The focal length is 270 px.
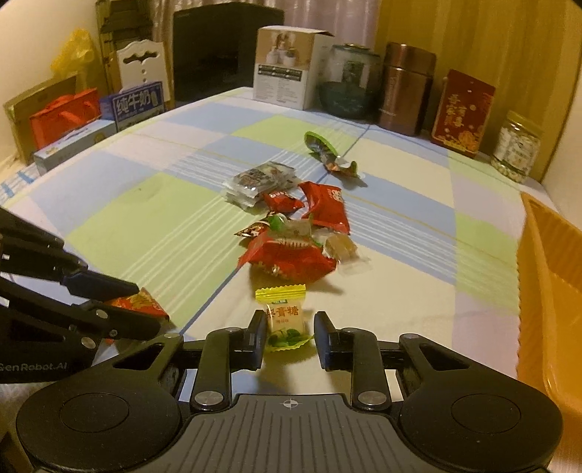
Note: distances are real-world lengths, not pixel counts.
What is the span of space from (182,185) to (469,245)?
0.320 meters

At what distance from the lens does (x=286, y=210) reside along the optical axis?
265mm

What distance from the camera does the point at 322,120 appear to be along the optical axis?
519mm

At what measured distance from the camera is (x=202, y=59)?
0.782 metres

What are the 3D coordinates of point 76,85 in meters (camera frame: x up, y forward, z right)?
(1.007, 1.204, -1.375)

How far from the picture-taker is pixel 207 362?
71mm

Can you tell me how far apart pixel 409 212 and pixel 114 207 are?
321mm

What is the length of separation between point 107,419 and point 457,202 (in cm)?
39.7

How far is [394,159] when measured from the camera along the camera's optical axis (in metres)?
0.407

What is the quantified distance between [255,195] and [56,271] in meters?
0.183

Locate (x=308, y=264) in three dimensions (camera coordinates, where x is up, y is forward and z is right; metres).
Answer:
(-0.019, 0.187, 0.012)

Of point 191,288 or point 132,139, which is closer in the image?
point 191,288

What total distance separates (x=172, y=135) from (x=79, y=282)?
349 millimetres

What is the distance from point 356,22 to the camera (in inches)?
42.82

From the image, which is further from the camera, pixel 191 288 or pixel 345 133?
pixel 345 133

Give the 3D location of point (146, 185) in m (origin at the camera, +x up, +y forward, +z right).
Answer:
(0.061, 0.288, -0.166)

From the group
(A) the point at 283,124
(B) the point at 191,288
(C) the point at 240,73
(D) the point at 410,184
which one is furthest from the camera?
(C) the point at 240,73

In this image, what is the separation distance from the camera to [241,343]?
0.303 feet

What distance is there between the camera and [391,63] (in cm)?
45.7

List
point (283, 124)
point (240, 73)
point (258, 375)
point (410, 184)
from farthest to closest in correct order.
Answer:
1. point (240, 73)
2. point (283, 124)
3. point (410, 184)
4. point (258, 375)

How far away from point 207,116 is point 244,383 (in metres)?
0.489

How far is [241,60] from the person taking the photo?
2.410ft

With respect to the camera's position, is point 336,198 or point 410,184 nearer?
point 336,198
